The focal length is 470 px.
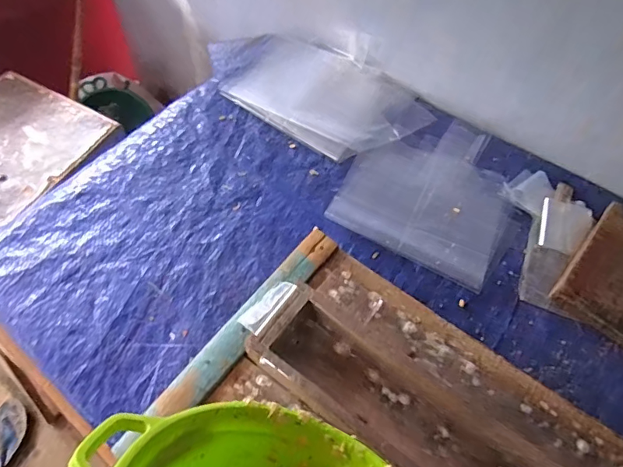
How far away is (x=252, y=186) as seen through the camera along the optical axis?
680mm

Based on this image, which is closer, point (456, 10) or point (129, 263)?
point (129, 263)

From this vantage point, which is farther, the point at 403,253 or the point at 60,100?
the point at 60,100

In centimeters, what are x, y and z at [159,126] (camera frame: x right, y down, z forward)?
(-24.1, -16.9, 73.2)

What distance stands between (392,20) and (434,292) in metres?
0.444

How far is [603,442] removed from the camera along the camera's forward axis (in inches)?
17.89

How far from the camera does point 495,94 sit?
73.3cm

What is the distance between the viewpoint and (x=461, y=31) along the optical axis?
2.294 feet

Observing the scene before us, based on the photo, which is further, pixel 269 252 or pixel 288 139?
pixel 288 139

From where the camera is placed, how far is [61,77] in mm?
1262

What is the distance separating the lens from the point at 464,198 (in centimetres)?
68.7

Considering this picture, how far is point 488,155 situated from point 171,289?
1.677 feet

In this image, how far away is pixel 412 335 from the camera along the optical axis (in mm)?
501

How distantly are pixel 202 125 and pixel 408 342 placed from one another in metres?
0.465

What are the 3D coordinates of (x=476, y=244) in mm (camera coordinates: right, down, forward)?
(224, 14, 645)

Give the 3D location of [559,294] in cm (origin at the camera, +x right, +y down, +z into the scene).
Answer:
(31.2, 7.7, 59.8)

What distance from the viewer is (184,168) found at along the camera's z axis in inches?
27.20

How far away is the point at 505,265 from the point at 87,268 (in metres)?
0.548

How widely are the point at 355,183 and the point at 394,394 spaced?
1.070 feet

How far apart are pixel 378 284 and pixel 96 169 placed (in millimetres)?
456

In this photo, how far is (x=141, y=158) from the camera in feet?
2.283

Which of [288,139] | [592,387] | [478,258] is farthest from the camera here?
[288,139]

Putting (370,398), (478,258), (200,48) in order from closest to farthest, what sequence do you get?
(370,398) < (478,258) < (200,48)
